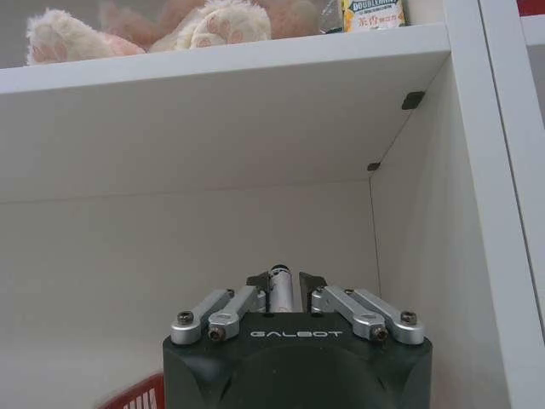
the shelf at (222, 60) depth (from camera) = 19.1 centimetres
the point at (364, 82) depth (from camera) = 20.5 centimetres
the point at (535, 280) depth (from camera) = 15.0 centimetres
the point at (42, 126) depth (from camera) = 24.7 centimetres
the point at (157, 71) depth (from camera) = 19.4 centimetres
